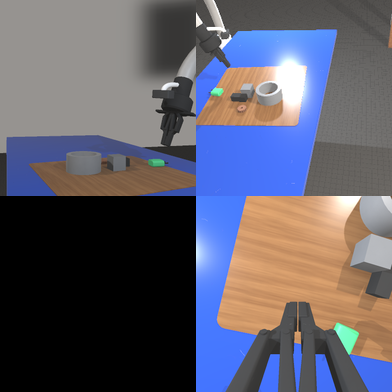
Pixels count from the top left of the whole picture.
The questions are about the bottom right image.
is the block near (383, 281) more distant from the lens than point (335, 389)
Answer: No
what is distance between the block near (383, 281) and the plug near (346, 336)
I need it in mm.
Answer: 104 mm
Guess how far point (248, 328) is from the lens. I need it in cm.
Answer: 20.9 cm
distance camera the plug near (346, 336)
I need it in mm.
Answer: 194 mm
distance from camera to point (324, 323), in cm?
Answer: 21.2 cm
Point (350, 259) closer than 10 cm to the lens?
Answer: No
